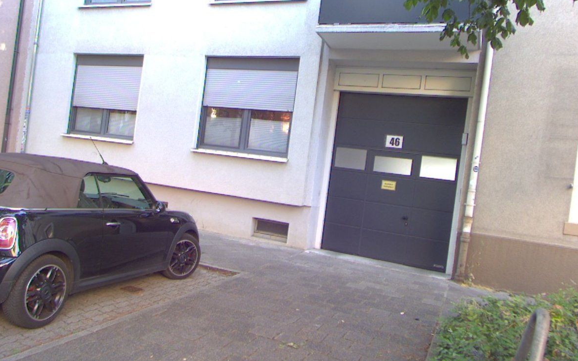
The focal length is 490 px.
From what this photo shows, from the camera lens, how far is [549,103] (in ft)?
25.5

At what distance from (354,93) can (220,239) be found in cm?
378

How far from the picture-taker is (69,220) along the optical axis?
437cm

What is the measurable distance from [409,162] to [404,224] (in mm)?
1105

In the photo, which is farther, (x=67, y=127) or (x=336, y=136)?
(x=67, y=127)

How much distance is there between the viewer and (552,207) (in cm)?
773

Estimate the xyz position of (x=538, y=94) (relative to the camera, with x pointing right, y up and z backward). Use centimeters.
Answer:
(389, 130, -786)

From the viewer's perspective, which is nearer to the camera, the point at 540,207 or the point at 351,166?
the point at 540,207

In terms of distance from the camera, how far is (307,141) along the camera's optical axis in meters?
9.12

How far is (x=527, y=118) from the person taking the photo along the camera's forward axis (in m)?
7.92

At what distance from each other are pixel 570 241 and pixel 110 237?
263 inches

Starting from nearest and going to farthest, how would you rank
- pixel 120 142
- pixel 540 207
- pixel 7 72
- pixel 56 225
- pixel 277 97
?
pixel 56 225 → pixel 540 207 → pixel 277 97 → pixel 120 142 → pixel 7 72

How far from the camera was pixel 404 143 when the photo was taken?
9209 mm

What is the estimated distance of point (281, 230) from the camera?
953 centimetres

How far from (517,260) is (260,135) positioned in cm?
499

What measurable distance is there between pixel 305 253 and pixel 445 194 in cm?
271

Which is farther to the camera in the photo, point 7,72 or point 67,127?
point 7,72

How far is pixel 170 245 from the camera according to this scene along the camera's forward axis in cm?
595

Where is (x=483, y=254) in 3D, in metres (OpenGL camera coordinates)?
(3.10, -1.14, -7.97)

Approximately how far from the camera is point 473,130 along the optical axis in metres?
8.20

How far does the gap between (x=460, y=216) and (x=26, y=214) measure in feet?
22.9

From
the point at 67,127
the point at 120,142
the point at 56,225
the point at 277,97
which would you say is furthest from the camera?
the point at 67,127

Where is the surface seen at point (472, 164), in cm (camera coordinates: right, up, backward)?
(299, 25, -815)
